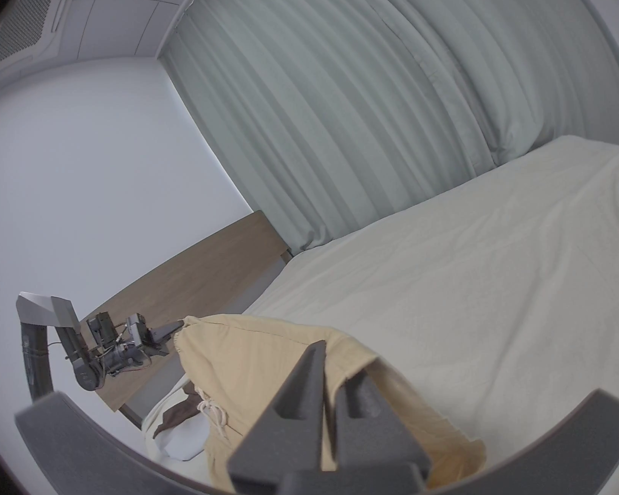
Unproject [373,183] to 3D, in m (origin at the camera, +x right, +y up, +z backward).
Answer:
(0.375, 0.378, -1.086)

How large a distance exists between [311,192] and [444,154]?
84.6 centimetres

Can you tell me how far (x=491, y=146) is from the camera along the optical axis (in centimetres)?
67.5

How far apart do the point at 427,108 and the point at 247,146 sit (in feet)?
3.85

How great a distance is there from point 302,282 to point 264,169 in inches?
33.61

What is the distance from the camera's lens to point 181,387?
0.63 meters

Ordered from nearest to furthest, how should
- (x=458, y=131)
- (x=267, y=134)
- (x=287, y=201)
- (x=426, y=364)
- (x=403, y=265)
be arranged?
(x=426, y=364) → (x=403, y=265) → (x=458, y=131) → (x=267, y=134) → (x=287, y=201)

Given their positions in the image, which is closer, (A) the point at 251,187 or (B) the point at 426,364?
(B) the point at 426,364

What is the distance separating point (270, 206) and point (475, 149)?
4.399 ft

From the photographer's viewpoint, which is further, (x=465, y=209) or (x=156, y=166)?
(x=156, y=166)

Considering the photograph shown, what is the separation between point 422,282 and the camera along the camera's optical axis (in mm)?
443

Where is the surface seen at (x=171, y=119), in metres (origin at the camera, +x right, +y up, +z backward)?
(-1.147, 1.016, -1.234)

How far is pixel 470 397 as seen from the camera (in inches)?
6.43

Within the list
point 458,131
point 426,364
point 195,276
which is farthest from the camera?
point 195,276

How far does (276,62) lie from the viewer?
942 mm

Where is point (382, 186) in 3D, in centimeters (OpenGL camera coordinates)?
(41.7, 35.4, -105.4)

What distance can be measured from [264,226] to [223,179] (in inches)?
20.05

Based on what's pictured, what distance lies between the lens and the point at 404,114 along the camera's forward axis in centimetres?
82.0

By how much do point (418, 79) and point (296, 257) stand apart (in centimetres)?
139.0

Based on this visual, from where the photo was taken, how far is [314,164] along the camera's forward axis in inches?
47.51

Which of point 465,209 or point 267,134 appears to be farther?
point 267,134

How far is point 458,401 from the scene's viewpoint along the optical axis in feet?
0.55

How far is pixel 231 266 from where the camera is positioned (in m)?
1.22
